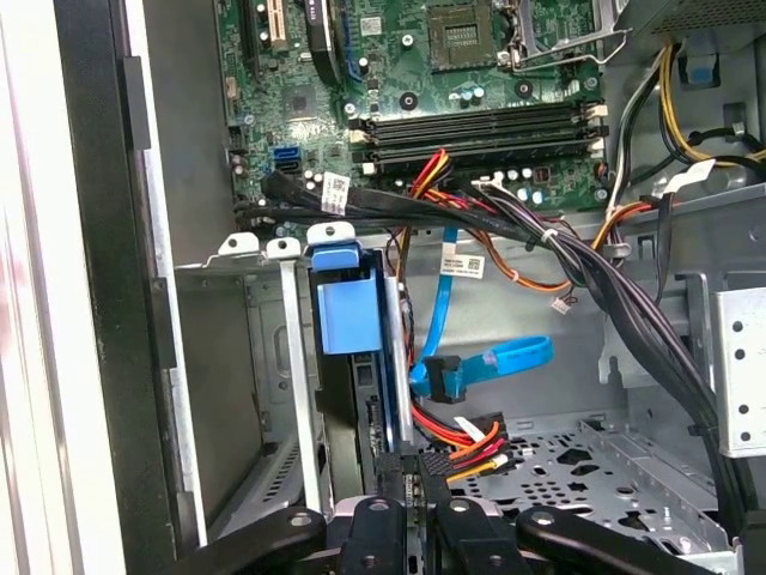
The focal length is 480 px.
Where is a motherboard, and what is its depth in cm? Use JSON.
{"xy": [352, 89], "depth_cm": 30.9}
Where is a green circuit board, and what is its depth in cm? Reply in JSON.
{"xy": [280, 104], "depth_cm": 30.9}
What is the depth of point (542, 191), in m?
0.31
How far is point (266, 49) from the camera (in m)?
0.31
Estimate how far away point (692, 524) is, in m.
0.20
